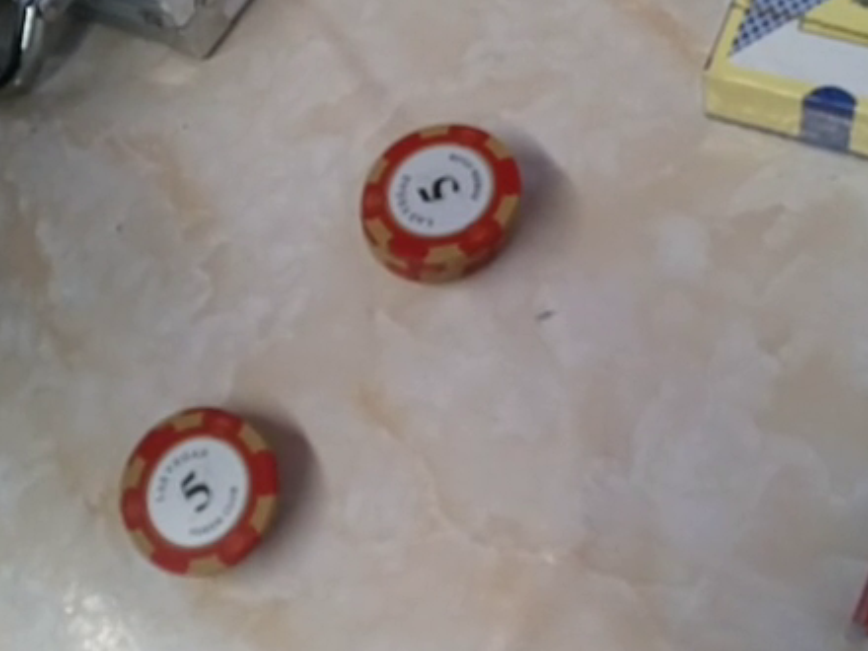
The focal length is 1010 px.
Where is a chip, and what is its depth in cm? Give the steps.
Position in the image: (200, 480)
Edges: (199, 409), (199, 575)
Apparent size = 575 - 409 = 166 px
Physical size ~ 4.0 cm
Depth = focal length * physical size / apparent size = 1010 * 4.0 / 166 = 24.3 cm
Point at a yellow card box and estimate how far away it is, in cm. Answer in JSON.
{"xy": [857, 26], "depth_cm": 23.6}
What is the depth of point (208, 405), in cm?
25.5
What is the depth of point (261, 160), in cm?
28.5
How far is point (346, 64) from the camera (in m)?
0.294
